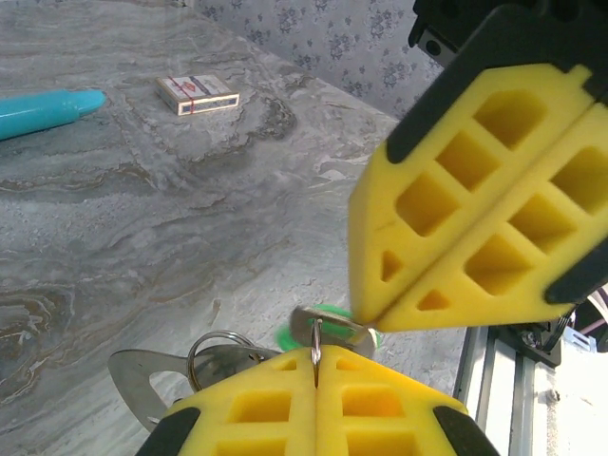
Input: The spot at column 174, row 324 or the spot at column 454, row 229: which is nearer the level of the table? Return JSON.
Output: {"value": "spot at column 174, row 324"}
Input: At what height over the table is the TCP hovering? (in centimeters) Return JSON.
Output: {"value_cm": 17.8}
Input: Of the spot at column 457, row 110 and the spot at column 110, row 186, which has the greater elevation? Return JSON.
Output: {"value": "spot at column 457, row 110"}
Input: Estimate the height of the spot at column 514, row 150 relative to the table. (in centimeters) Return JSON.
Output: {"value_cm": 23.6}
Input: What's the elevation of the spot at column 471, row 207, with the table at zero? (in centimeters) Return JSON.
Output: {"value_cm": 22.5}
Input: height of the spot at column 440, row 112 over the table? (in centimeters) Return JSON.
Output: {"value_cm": 23.6}
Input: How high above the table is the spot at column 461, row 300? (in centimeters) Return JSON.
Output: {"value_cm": 21.1}
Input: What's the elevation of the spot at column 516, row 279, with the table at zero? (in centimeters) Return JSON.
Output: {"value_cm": 21.8}
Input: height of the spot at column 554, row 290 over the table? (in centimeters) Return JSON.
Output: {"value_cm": 22.0}
